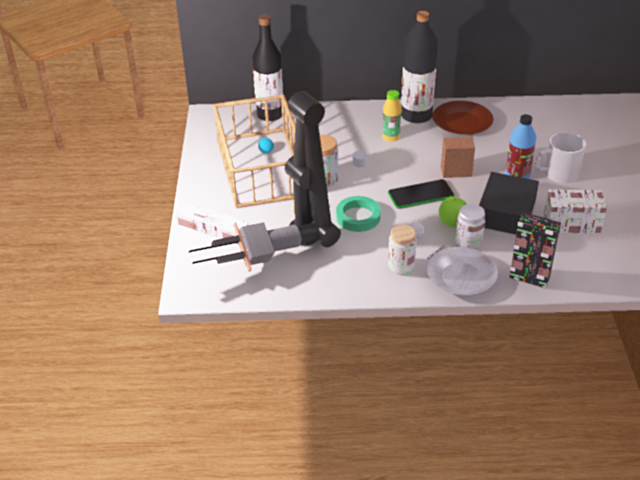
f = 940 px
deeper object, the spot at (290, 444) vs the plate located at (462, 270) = The spot at (290, 444)
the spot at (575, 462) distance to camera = 2.72 m
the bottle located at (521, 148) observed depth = 2.32 m
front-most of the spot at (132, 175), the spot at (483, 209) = The spot at (483, 209)
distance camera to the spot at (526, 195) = 2.25 m
